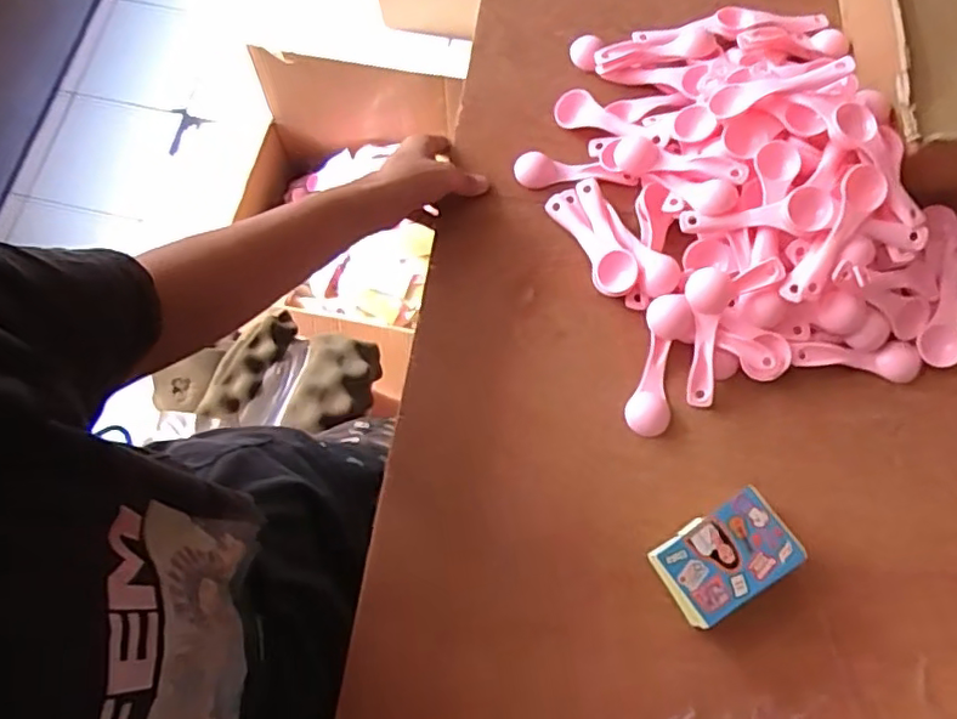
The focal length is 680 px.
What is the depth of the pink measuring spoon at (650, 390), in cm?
56.4
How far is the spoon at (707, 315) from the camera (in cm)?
55.8
